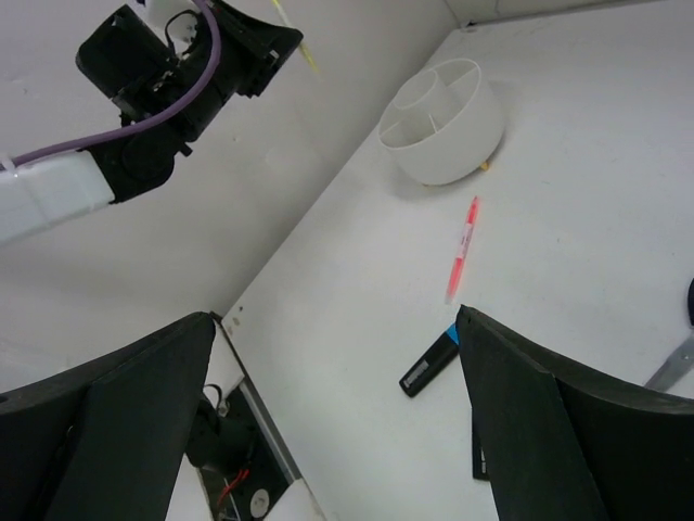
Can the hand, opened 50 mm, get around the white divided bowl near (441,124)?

No.

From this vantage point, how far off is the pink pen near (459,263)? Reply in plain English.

The camera is separated from the pink pen near (459,263) by 486 mm.

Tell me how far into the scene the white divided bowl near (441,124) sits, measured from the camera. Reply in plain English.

Measured from the camera, the white divided bowl near (441,124) is 518 mm away.

